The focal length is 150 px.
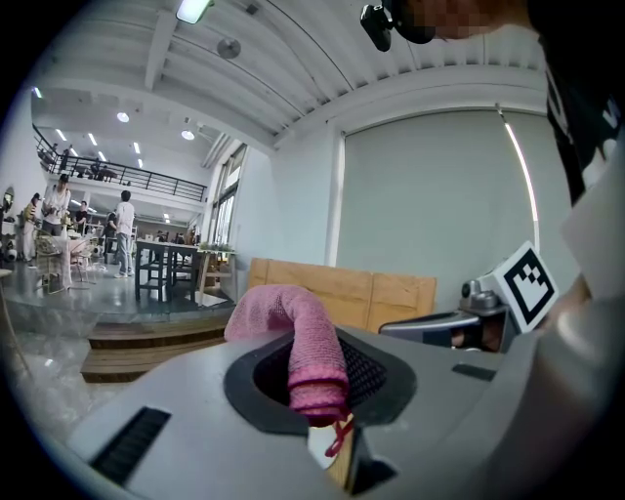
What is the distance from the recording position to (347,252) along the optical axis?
1.345 m

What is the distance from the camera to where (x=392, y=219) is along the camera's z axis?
3.698ft

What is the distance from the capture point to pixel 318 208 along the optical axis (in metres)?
1.402

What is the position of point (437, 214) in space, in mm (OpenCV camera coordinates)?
(938, -270, 913)

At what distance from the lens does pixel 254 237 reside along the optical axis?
210.3 centimetres

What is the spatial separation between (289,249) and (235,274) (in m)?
0.992

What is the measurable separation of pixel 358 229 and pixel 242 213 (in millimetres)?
2132

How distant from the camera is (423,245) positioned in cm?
96.3

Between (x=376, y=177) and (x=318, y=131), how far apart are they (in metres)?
0.981

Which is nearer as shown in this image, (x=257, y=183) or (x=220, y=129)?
(x=220, y=129)

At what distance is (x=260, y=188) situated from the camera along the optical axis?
2.187m

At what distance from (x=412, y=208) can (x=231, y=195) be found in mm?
4275

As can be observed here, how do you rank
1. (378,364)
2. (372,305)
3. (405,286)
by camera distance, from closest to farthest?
(378,364), (405,286), (372,305)

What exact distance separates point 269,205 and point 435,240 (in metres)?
1.935

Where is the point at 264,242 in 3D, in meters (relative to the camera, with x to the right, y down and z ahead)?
(-0.673, -0.095, 1.925)

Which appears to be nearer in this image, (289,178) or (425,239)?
(425,239)

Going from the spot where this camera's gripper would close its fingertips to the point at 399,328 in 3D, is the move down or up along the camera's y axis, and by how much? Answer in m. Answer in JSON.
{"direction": "down", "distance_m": 0.030}

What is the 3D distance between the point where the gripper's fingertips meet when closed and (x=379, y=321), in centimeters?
100.2

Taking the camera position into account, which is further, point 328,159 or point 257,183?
point 257,183

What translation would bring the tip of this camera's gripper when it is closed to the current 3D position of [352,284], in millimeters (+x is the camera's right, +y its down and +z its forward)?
(276, 208, 951)

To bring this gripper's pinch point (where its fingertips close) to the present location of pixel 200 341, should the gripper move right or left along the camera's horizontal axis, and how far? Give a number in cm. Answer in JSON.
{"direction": "left", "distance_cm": 117.8}

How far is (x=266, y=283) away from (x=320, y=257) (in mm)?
797

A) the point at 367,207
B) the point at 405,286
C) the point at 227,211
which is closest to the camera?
the point at 405,286

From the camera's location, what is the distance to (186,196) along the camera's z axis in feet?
13.598

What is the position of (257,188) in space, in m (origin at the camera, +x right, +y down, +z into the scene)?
(-0.943, -1.014, 2.258)

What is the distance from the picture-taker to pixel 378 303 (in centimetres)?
92.4

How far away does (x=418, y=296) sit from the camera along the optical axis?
0.777 m
